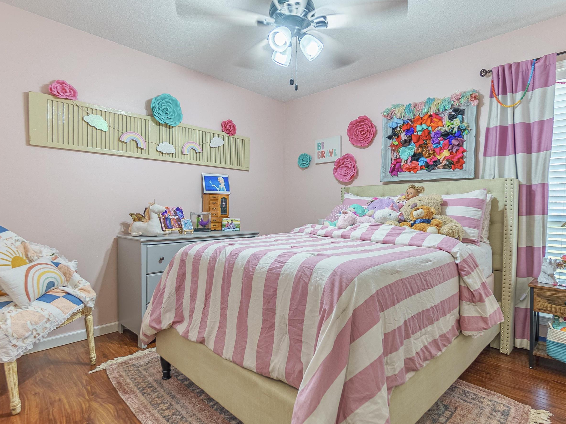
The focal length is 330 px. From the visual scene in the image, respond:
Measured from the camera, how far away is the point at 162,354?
2.02 meters

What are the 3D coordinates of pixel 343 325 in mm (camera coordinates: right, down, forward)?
(213, 394, 1146)

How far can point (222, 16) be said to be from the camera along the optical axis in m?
2.16

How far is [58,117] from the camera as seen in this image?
102 inches

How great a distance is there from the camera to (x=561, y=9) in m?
2.25

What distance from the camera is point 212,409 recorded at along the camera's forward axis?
1.76 meters

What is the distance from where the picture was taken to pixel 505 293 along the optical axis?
2395 mm

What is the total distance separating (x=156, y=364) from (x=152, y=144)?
6.19 feet

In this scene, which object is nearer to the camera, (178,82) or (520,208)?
(520,208)

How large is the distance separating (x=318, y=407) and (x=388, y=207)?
6.01ft

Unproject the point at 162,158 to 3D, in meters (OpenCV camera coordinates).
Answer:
(-1.13, -0.51, 3.17)

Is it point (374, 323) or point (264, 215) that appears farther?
point (264, 215)

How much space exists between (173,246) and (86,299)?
0.69m

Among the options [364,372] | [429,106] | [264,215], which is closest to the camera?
[364,372]

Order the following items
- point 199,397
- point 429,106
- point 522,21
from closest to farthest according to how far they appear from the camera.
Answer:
point 199,397
point 522,21
point 429,106

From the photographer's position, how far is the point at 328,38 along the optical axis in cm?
249

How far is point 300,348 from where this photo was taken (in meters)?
1.28

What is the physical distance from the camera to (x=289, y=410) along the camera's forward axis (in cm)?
125

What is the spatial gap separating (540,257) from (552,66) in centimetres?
138

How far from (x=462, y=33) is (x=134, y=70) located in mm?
2783

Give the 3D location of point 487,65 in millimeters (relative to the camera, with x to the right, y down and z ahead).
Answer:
(1682, -1206, 2671)

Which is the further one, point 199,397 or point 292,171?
point 292,171

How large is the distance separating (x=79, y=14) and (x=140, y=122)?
0.87 metres
